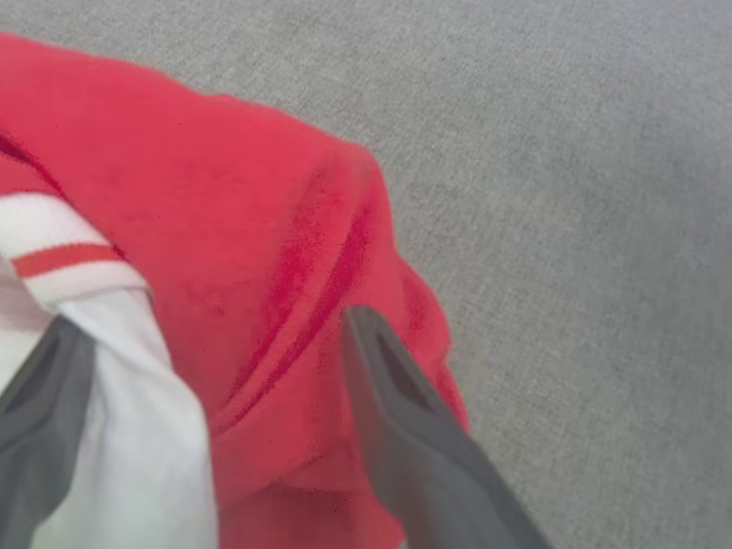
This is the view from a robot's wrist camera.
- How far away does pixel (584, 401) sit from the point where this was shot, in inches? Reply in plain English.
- The estimated depth of pixel (584, 401) from the camera is 8.9 in.
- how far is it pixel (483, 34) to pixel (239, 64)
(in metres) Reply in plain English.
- The distance of pixel (483, 34) from pixel (239, 64) is about 0.136 m.
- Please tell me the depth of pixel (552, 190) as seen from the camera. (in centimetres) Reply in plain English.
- The depth of pixel (552, 190) is 28.2 cm.
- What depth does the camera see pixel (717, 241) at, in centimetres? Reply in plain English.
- Looking through the camera, pixel (717, 241) is about 29.7 cm away.
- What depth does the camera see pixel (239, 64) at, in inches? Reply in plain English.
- The camera is separated from pixel (239, 64) by 10.8 in.
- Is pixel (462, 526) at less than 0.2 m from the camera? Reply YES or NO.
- YES
